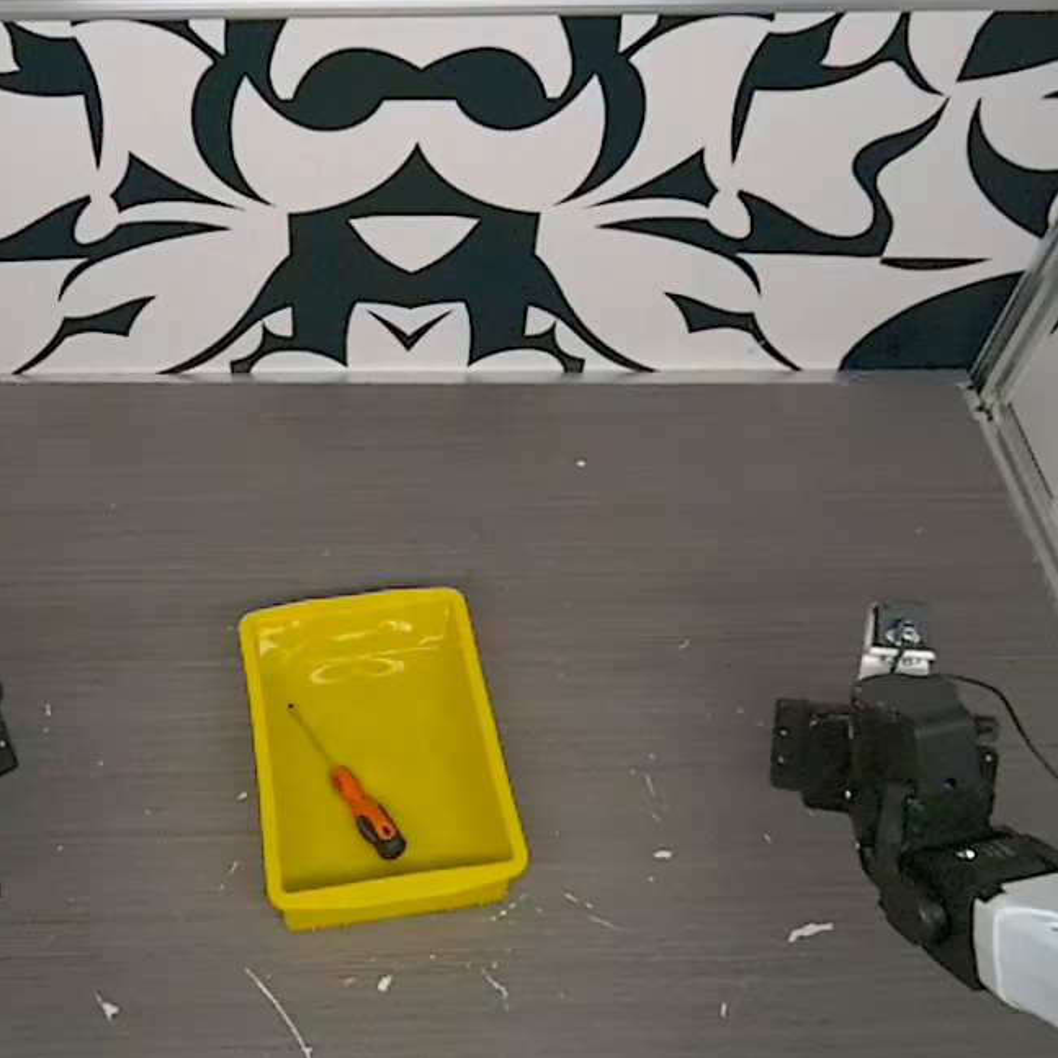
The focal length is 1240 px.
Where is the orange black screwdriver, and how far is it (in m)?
(372, 828), 0.913 m
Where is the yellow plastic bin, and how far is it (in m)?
(388, 787), 0.946 m
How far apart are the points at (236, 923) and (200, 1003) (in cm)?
6.0
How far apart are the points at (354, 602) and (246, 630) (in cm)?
9.0
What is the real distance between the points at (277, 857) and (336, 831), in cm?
9.0
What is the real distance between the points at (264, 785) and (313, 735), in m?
0.107
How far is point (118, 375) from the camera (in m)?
1.265
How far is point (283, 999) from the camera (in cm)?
85.8
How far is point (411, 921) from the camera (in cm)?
89.1
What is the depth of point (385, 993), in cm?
85.9
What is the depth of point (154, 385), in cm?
126.3
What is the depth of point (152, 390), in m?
1.263
